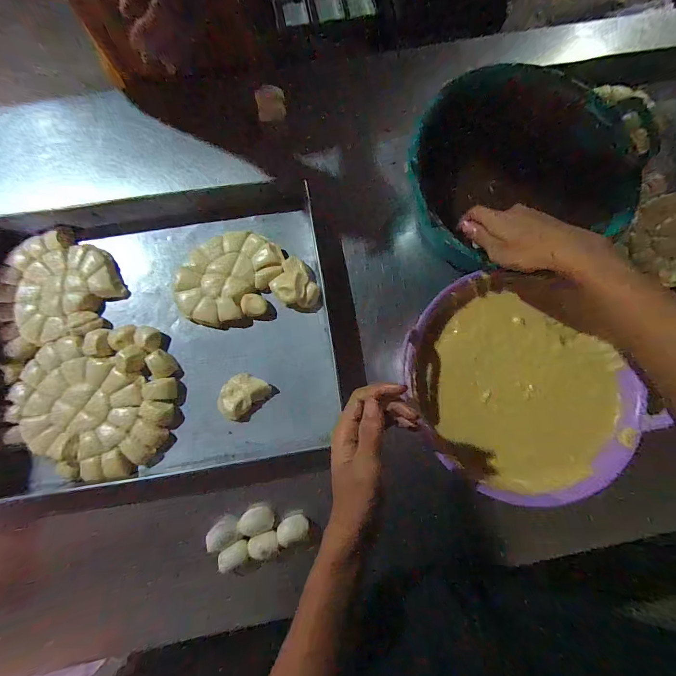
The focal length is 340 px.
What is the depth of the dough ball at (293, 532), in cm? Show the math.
Endpoints: (276, 536), (309, 522)
Physical size ≈ 5.0 cm
Apparent size = sqrt((309 - 276)^2 + (536 - 522)^2) = 36 px
Depth = focal length * physical size / apparent size = 340 * 5.0 / 36 = 47.2 cm
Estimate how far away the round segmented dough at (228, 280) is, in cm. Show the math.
Endpoints: (176, 272), (282, 272)
Physical size ≈ 16.9 cm
Apparent size = 282 - 176 = 106 px
Depth = focal length * physical size / apparent size = 340 * 16.9 / 106 = 54.2 cm
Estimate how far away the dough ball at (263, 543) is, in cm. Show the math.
Endpoints: (247, 552), (278, 541)
Physical size ≈ 4.4 cm
Apparent size = sqrt((278 - 247)^2 + (552 - 541)^2) = 33 px
Depth = focal length * physical size / apparent size = 340 * 4.4 / 33 = 45.3 cm
